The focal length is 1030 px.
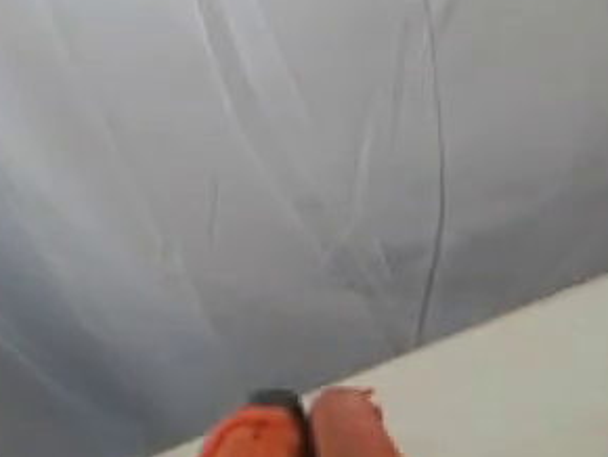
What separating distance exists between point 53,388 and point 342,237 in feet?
0.938

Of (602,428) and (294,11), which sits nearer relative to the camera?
(602,428)

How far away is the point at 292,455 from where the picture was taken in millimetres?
98

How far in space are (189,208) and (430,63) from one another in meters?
0.227

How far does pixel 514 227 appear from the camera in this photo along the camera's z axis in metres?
0.880

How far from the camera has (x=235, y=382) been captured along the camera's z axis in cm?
90.7

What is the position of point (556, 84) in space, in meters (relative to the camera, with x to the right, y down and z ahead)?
(0.205, -0.117, 0.836)

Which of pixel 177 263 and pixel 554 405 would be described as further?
pixel 177 263

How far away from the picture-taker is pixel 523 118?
2.769ft

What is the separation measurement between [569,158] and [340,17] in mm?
230

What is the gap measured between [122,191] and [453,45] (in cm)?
29.0

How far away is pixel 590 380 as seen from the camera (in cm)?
64.6

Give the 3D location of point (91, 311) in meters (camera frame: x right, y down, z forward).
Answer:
(-0.179, 0.069, 0.871)

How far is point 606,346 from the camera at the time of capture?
0.673 metres

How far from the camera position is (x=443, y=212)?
0.868m

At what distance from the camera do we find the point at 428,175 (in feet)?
2.799

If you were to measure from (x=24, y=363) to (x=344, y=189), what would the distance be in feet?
1.032

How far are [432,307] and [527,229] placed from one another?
0.105 metres

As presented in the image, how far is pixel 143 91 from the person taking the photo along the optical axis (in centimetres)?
79.9

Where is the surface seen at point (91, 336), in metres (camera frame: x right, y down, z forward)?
(-0.181, 0.092, 0.882)

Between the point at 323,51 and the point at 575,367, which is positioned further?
the point at 323,51
